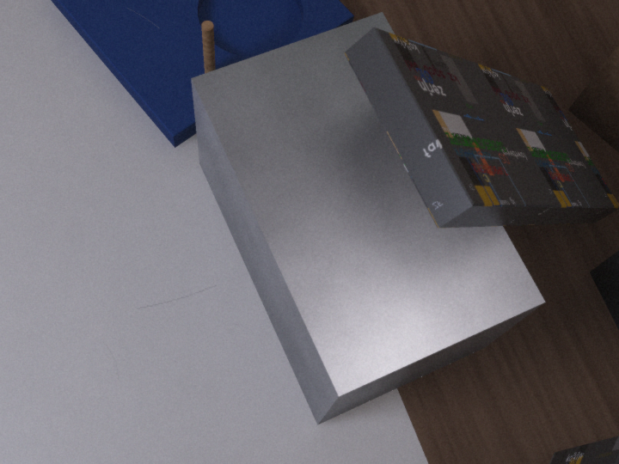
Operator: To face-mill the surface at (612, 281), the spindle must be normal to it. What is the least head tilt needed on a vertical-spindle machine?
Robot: 90 degrees
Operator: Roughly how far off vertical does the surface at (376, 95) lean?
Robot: 44 degrees
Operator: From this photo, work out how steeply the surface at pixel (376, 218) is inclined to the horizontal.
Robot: 0 degrees
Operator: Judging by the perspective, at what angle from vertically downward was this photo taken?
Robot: 21 degrees
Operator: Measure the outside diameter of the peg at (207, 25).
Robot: 0.5 cm
